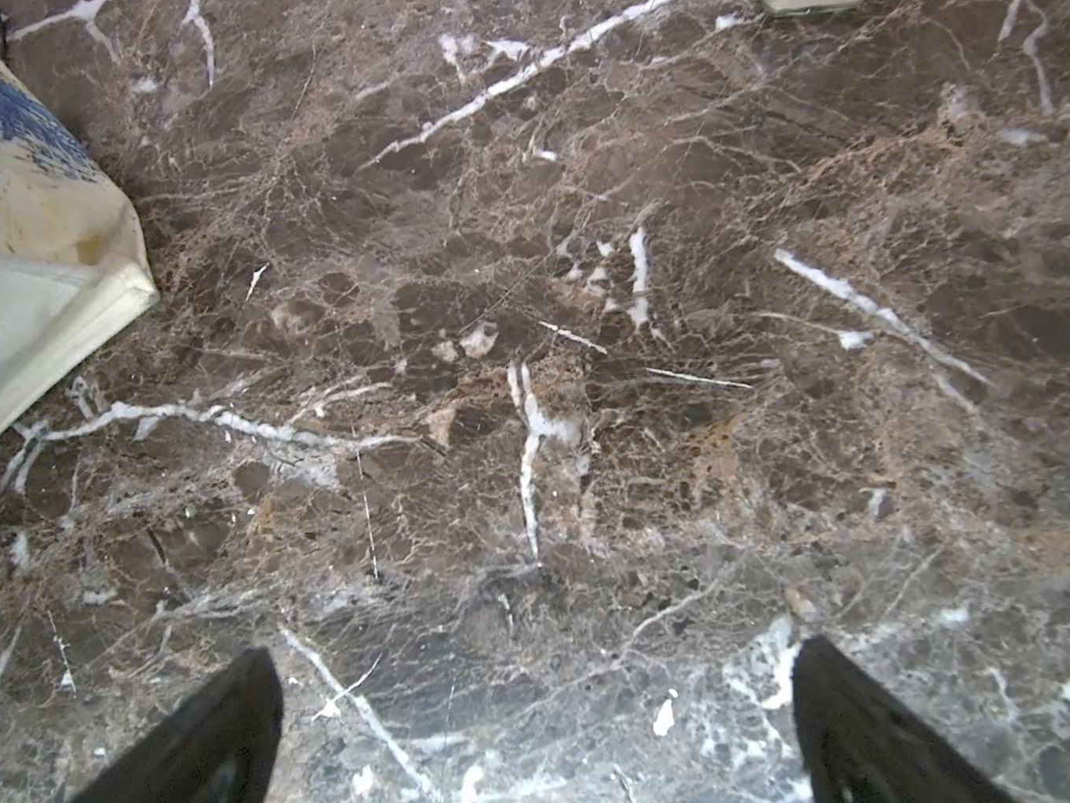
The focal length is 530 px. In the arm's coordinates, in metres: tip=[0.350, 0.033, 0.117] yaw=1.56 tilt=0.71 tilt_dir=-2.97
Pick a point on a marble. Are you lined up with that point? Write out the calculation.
Marble: pixel (680, 332)
Spot straight below the gripper: (578, 587)
Error right in the image ≈ 0.042 m
Error up in the image ≈ 0.089 m
Image right, in the arm's axes = (cos(yaw), sin(yaw)) = (cos(1.56), sin(1.56)) = (0.011, 1.000)
Image up, in the arm's axes = (-sin(yaw), cos(yaw)) = (-1.000, 0.011)
Move = error right * image right + error up * image up = 0.042 * (0.011, 1.000) + 0.089 * (-1.000, 0.011) = (-0.089, 0.043) m
New position = tip + move = (0.350, 0.033) + (-0.089, 0.043) = (0.261, 0.076) m
Length of the move = sqrt((-0.089)^2 + 0.043^2) = 0.099 m
Lined up (within 0.02 m)? 0.099 >= 0.02, so no
